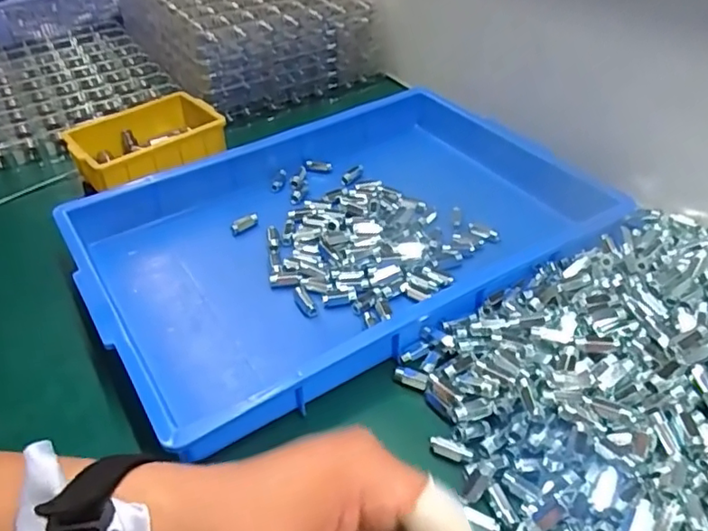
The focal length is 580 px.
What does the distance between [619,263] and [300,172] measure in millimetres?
315

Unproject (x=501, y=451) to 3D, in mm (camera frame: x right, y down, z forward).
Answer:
(92, 117, 371)

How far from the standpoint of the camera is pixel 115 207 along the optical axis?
0.535 m

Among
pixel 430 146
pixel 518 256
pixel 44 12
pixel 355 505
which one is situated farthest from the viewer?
pixel 44 12

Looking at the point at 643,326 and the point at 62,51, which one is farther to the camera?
the point at 62,51

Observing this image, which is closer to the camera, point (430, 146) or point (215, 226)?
point (215, 226)

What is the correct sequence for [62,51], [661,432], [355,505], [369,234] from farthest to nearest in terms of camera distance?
[62,51], [369,234], [661,432], [355,505]

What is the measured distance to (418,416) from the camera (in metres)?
0.395

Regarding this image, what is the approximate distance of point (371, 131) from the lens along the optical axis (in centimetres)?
66.0

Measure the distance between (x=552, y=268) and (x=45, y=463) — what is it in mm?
382

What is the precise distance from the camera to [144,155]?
57.3 centimetres

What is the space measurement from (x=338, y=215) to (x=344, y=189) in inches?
1.69

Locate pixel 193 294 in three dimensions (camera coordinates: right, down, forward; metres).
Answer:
(-0.136, 0.025, 0.488)

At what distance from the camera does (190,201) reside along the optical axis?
0.564 metres

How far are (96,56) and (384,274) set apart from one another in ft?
2.041

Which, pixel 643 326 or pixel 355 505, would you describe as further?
pixel 643 326

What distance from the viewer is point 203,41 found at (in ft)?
2.130

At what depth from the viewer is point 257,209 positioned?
0.575 m

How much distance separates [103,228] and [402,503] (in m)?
0.412

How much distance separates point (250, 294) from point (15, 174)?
0.368m

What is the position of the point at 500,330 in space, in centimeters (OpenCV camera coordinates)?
(10.3, 4.6, 41.8)

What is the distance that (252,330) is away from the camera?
452mm

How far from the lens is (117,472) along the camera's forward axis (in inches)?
10.40
